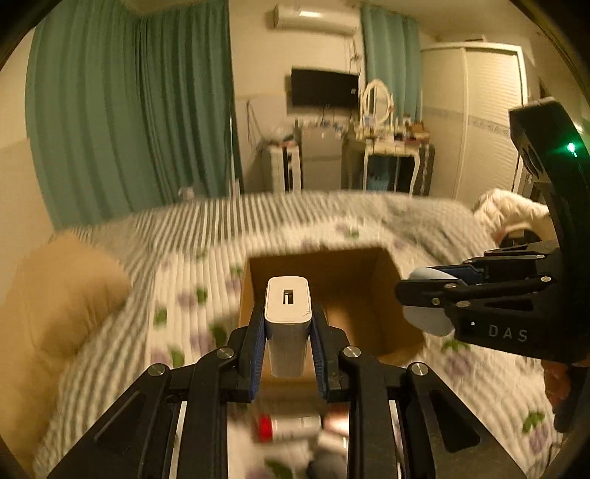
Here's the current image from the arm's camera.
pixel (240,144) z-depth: 7ft.
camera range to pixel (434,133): 7ft.
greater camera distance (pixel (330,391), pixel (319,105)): Pixel (319,105).
